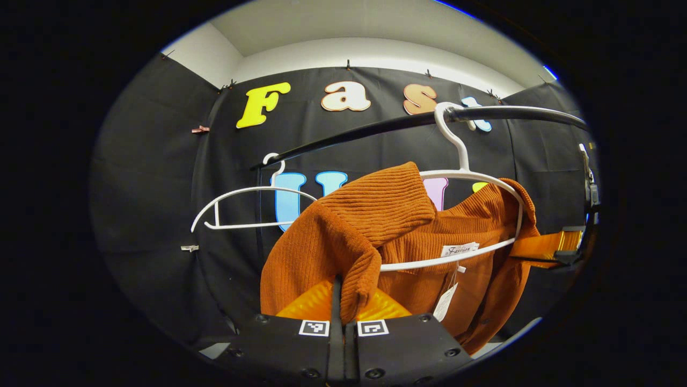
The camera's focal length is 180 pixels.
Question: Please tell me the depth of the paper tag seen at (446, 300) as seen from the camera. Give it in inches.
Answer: From the lens, the paper tag seen at (446, 300) is about 6.6 inches away.

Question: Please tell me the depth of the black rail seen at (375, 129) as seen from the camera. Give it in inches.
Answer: From the lens, the black rail seen at (375, 129) is about 8.2 inches away.

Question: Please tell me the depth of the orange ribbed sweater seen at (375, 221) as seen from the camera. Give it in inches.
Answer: From the lens, the orange ribbed sweater seen at (375, 221) is about 4.4 inches away.

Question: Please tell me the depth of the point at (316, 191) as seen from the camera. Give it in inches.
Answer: From the lens, the point at (316, 191) is about 27.0 inches away.

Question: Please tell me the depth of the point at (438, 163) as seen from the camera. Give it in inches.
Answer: From the lens, the point at (438, 163) is about 25.6 inches away.

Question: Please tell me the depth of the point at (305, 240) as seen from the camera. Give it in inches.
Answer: From the lens, the point at (305, 240) is about 4.9 inches away.

